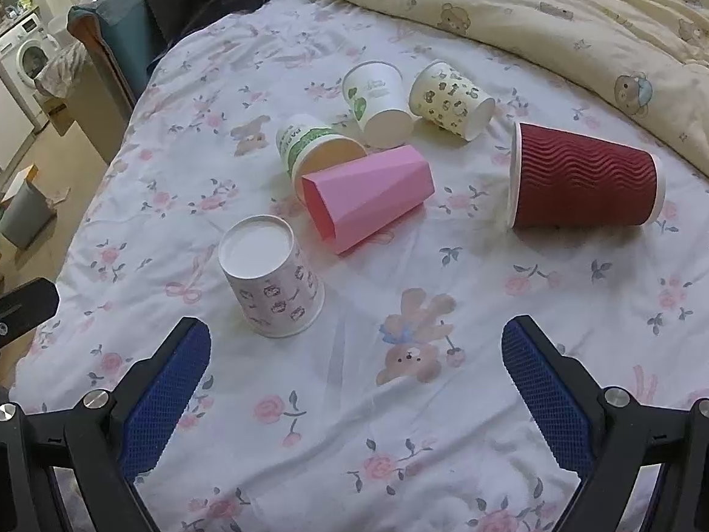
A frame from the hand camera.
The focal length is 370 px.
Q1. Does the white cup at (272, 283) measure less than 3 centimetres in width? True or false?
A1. false

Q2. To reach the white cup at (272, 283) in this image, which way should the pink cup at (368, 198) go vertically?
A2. down

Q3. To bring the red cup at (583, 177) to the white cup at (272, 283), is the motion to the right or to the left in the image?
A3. left

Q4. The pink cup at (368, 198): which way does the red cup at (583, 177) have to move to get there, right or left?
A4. left

